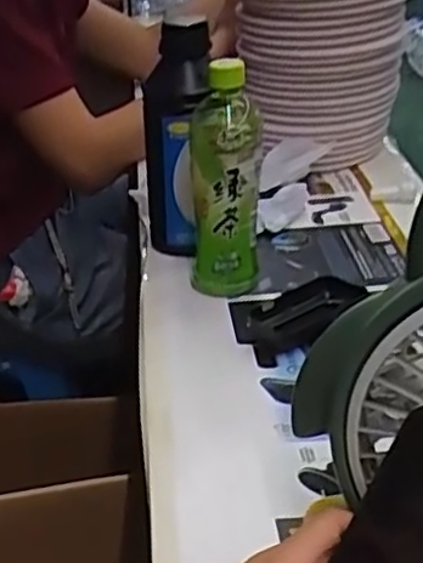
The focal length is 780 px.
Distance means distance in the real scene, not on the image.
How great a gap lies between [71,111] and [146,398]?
0.564 metres

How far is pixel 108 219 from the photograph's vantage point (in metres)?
1.212

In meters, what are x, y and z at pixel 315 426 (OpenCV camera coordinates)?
(0.059, 0.084, 0.454)

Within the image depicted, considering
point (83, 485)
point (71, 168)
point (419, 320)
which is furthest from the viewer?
point (71, 168)

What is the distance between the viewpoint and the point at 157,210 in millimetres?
851

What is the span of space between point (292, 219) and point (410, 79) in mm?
629

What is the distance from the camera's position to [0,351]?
47.71 inches

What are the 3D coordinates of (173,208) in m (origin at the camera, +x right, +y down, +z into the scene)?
(-0.042, -0.072, 0.828)

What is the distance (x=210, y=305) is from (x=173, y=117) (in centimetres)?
17.9

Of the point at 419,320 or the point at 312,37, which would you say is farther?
the point at 312,37

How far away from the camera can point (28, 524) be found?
716mm

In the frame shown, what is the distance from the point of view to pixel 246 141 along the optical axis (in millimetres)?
700

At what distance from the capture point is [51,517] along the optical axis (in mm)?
717

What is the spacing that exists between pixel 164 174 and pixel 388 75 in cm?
33.3

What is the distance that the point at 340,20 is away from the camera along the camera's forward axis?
3.273 feet

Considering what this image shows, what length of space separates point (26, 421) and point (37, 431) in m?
0.024

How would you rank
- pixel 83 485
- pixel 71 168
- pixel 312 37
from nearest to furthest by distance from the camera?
pixel 83 485, pixel 312 37, pixel 71 168

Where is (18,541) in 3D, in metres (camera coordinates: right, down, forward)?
(-0.188, 0.254, 0.717)

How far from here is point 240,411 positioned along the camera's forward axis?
611 millimetres

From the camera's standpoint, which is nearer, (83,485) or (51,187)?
(83,485)

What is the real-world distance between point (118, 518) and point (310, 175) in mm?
479

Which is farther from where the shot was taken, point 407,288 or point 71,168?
point 71,168

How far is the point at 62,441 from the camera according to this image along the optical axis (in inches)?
48.40
